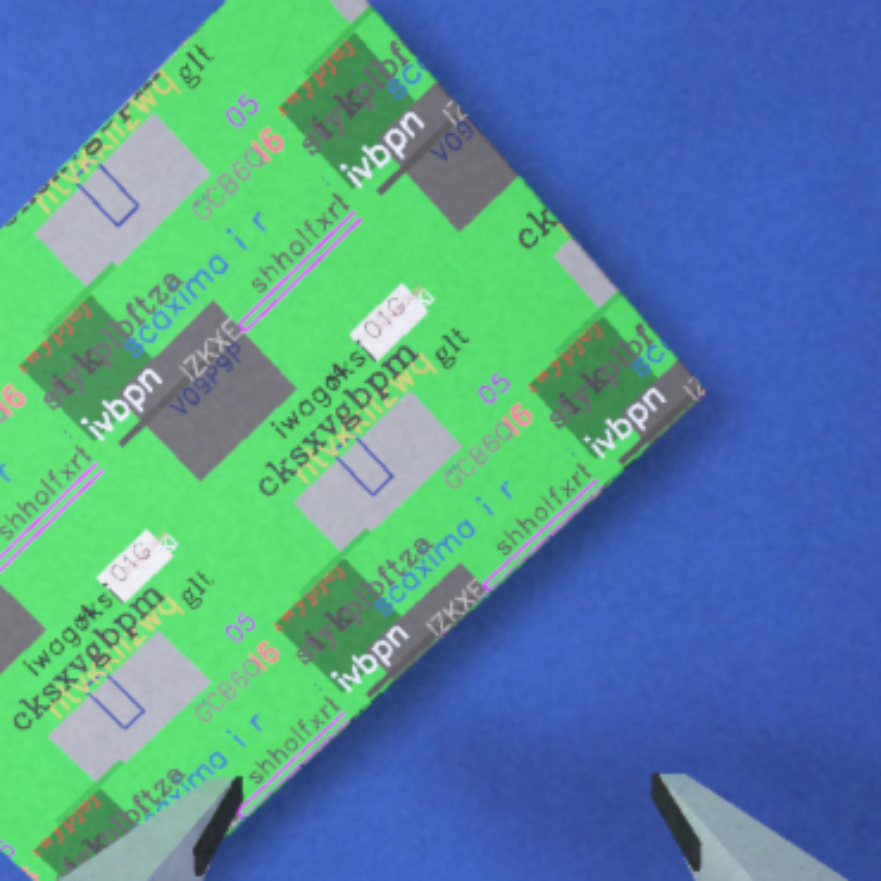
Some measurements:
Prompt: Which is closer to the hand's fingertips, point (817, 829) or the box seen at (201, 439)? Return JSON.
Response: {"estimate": "box"}

